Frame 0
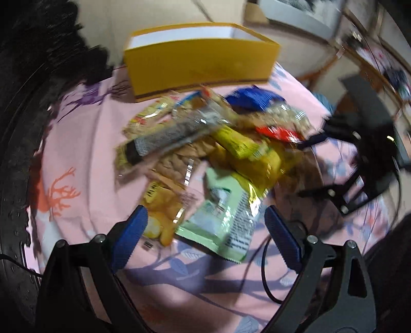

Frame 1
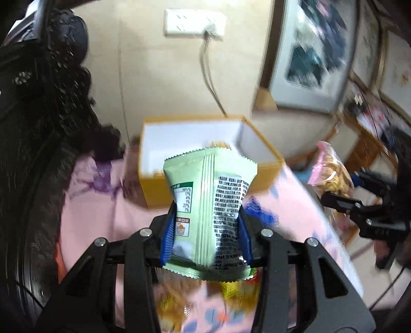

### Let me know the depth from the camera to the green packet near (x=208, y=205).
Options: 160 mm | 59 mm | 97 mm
97 mm

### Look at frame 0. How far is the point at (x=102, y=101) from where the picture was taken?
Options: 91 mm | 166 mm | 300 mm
300 mm

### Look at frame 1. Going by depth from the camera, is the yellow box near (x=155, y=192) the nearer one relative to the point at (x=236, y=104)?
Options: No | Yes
Yes

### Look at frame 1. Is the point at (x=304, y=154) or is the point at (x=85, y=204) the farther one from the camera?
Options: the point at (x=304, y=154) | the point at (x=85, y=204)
the point at (x=304, y=154)

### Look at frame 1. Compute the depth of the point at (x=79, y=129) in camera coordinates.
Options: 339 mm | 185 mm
339 mm

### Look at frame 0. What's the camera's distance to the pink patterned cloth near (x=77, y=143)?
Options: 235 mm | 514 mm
235 mm

